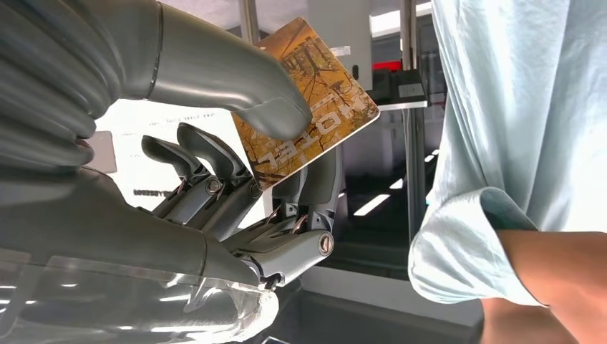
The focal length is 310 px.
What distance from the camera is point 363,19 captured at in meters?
0.955

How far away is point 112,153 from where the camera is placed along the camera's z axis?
1.226m

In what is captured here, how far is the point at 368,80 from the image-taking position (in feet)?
3.119

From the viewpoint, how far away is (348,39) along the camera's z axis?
966 mm
